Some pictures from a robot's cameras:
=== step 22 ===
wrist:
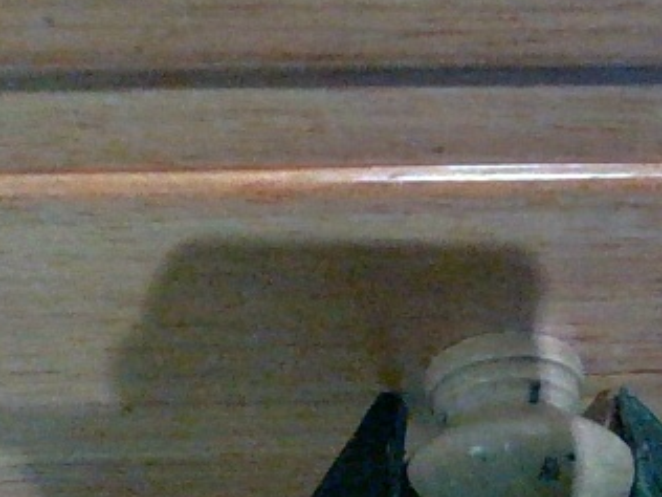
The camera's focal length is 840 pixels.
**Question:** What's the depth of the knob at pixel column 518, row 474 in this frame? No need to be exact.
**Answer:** 3 inches or so.

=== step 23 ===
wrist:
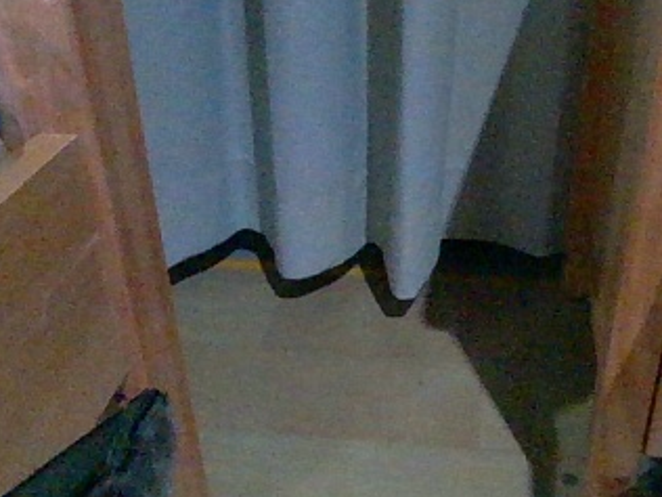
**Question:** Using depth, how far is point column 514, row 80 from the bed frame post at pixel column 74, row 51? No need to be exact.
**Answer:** Estimated: 21 inches.

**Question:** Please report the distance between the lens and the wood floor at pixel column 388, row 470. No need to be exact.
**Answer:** 30 inches, roughly.

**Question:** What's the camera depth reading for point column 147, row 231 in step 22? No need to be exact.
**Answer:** It's roughly 3 inches from the lens.

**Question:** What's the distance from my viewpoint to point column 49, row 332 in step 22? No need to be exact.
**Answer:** It's about 4 inches away.

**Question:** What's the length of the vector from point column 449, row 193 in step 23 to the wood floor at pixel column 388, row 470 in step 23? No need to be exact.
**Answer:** That's roughly 13 inches.

